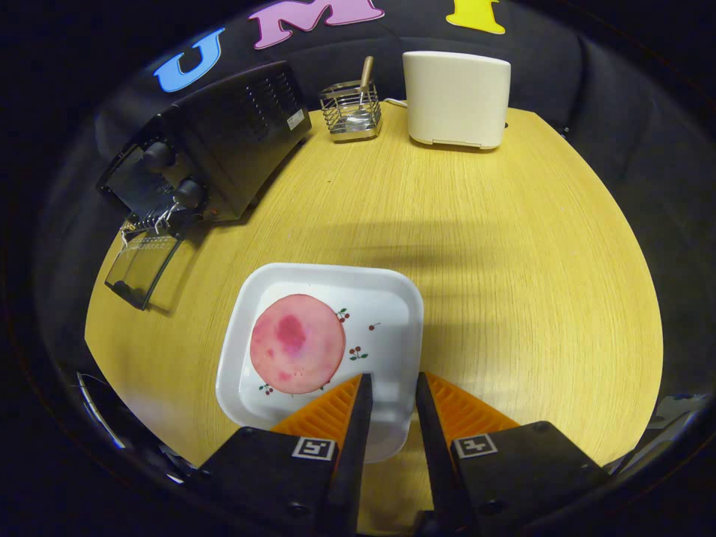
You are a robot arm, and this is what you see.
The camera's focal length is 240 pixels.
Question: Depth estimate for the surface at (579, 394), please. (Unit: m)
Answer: Looks like 0.10 metres.

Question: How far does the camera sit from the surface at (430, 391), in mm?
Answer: Estimated at 112 millimetres.

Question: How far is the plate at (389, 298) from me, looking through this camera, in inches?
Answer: Somewhere near 7 inches.

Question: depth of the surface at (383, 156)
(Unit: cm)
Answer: Roughly 28 centimetres.

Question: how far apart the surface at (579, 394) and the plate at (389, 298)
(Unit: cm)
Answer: Roughly 18 centimetres in a straight line.

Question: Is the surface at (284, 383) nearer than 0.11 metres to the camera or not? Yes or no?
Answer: No

